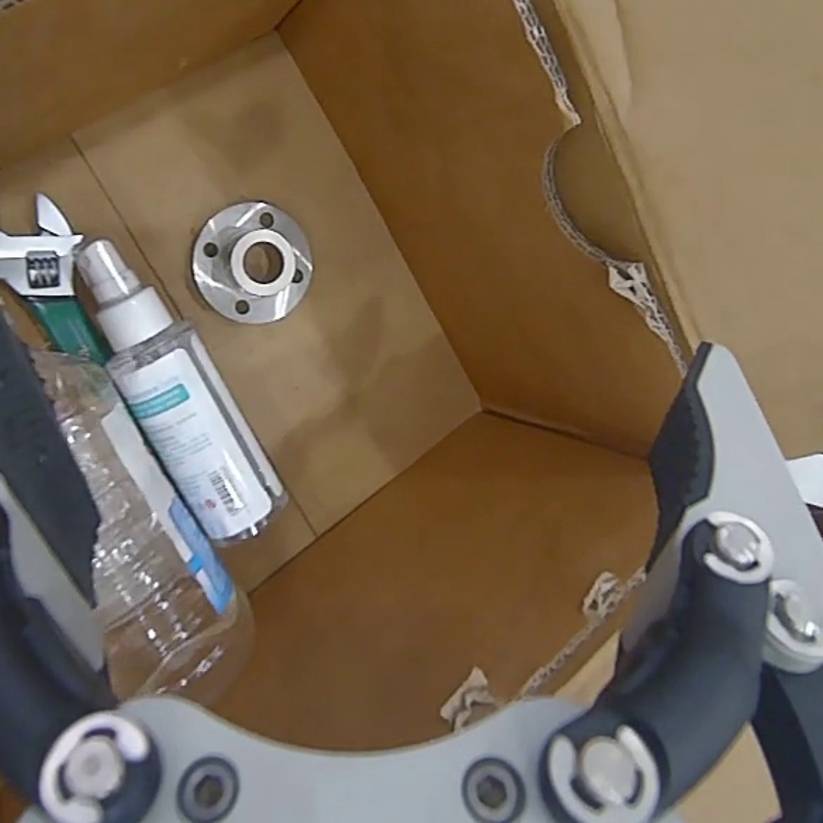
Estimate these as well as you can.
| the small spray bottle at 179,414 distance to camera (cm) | 26.6 |
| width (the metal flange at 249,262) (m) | 0.054 |
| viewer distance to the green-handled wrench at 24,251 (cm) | 26.1 |
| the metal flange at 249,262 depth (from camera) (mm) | 301 |
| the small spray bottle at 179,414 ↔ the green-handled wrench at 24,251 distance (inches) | 3.5 |
